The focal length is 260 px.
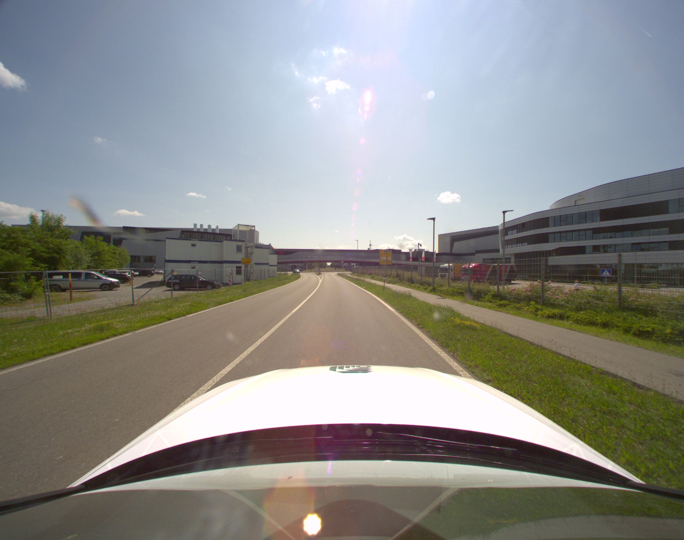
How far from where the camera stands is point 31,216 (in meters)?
26.3

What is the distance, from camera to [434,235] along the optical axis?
1813 cm

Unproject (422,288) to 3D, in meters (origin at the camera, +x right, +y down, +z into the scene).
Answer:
(5.95, 1.52, 20.08)

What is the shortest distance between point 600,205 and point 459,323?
77662 mm

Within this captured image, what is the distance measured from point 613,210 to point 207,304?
268ft

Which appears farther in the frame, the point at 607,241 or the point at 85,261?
the point at 607,241

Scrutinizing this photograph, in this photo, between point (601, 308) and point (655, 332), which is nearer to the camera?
point (655, 332)

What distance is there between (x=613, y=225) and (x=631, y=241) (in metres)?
4.63

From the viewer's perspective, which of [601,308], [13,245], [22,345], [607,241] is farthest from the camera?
[607,241]

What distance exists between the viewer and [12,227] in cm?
2360

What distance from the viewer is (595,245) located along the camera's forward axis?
5975 cm

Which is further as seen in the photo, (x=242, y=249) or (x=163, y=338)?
(x=242, y=249)

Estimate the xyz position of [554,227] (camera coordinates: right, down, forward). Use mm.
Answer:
(53691, -10325, 66073)

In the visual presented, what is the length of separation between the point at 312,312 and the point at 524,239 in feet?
282

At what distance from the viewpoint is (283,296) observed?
15284mm

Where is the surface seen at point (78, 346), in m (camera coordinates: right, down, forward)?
(-5.61, 1.61, 5.35)

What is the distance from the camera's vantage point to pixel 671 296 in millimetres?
6395

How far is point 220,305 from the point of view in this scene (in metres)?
11.3

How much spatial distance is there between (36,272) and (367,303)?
41.5 ft

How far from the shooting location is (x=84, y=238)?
37.6 m

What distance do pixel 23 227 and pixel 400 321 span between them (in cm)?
4010

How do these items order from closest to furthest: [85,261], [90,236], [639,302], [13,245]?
[639,302] < [13,245] < [85,261] < [90,236]

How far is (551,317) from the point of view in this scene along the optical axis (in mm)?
8543
